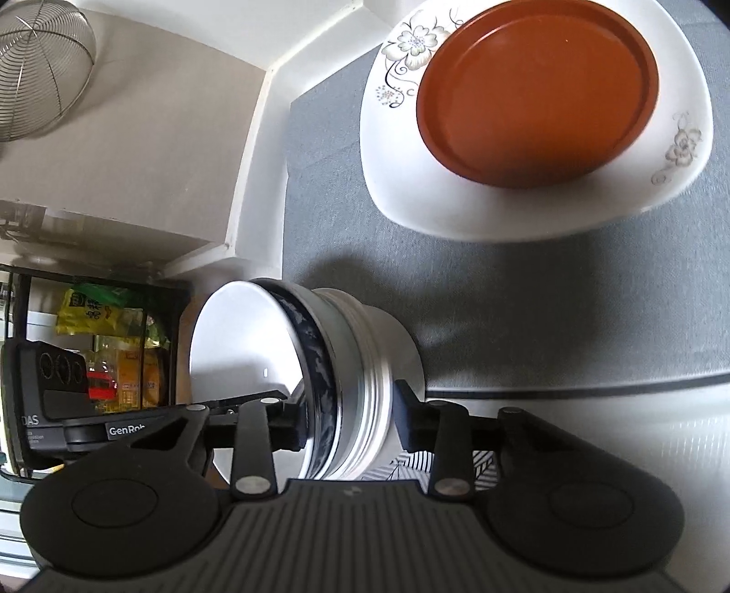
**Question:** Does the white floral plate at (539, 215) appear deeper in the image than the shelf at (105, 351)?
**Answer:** Nope

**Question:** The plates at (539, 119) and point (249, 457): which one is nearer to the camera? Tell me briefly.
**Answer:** Pretty sure it's point (249, 457).

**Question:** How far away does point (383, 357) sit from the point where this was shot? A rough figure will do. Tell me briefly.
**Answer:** About 0.15 metres from the camera.

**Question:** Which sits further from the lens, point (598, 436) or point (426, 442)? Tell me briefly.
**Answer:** Looks like point (598, 436).

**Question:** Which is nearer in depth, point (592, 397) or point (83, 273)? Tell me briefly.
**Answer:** Point (592, 397) is nearer the lens.

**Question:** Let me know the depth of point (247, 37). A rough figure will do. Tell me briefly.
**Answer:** Somewhere near 0.26 metres.

